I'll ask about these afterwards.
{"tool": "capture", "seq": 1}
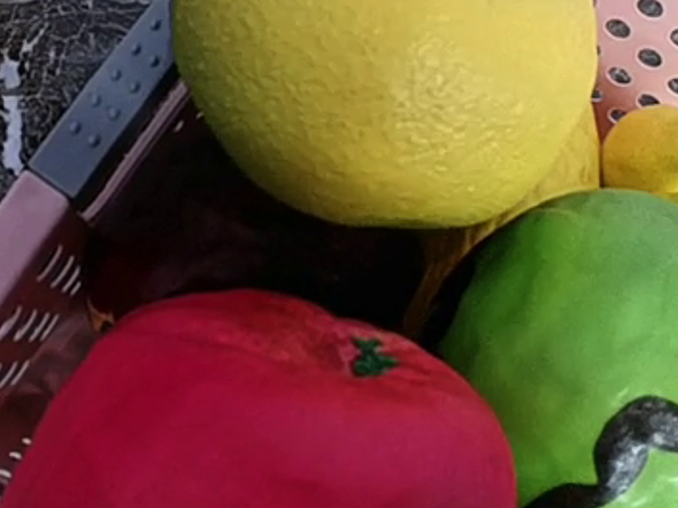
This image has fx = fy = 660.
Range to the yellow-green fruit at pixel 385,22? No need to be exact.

roughly 8 cm

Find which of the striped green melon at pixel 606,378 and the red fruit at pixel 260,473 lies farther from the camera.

the striped green melon

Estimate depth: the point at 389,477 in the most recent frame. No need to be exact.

roughly 7 cm

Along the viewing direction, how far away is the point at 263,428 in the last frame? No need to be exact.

roughly 7 cm

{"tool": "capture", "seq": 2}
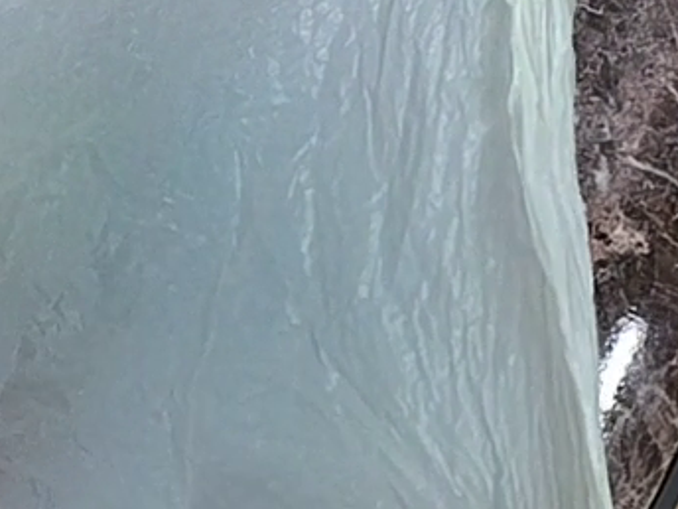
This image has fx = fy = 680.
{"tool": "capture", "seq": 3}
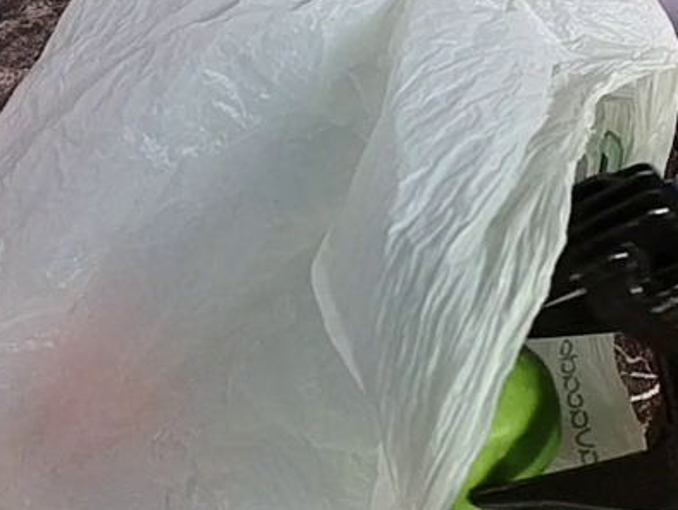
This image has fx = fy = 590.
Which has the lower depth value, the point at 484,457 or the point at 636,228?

the point at 636,228

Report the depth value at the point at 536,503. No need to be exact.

roughly 18 cm

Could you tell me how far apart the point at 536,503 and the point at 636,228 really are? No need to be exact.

roughly 11 cm

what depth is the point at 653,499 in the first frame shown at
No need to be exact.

roughly 10 cm

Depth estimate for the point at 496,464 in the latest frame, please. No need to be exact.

roughly 20 cm

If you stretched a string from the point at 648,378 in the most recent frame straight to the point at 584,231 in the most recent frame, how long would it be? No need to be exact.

roughly 30 cm

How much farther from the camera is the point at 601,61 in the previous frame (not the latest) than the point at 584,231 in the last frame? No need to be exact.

14 cm

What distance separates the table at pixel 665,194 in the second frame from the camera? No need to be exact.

roughly 24 cm

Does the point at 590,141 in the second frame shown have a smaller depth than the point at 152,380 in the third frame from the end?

no

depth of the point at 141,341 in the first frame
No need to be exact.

roughly 8 cm

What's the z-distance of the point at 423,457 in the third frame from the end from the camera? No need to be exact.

roughly 7 cm

